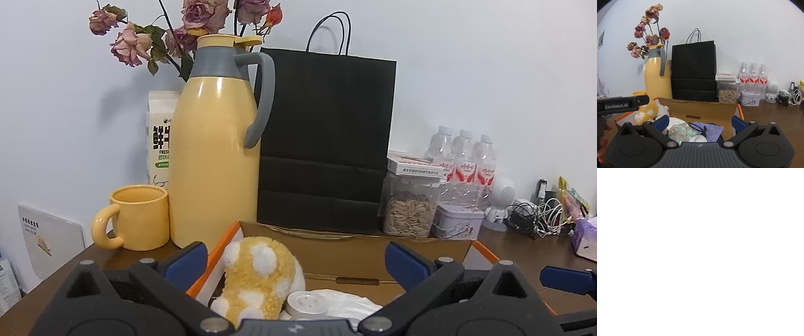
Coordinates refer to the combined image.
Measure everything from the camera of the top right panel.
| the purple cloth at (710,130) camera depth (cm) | 22.8 |
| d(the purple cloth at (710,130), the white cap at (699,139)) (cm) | 6.6 |
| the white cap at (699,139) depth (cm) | 16.9 |
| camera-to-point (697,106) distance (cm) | 34.7 |
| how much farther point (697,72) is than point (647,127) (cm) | 42.8 |
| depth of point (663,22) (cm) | 56.1 |
